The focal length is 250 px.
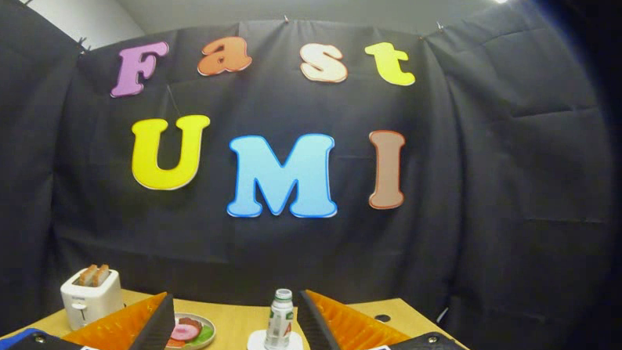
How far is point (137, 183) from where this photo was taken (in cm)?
69.0

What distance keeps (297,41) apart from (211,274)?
0.998 metres

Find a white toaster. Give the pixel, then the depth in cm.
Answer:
(90, 296), 29.9 cm

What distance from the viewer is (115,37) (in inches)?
41.01

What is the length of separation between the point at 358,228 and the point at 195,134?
625mm

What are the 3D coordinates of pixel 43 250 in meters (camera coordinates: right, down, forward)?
(-0.978, 0.328, 0.490)

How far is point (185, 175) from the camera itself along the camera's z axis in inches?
28.29

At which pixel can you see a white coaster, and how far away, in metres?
(257,345), 0.470 metres

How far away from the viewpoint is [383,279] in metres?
0.779

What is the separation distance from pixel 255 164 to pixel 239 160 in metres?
0.053

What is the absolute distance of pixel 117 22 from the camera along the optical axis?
40.23 inches

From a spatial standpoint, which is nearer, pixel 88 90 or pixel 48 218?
pixel 48 218

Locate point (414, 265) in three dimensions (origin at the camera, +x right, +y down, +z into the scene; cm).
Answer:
(39.5, 35.2, 80.3)

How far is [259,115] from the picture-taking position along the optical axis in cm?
77.7

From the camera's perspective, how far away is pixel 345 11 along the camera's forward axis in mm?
1515

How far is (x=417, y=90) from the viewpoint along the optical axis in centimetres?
87.2

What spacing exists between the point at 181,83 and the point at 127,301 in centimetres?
89.2
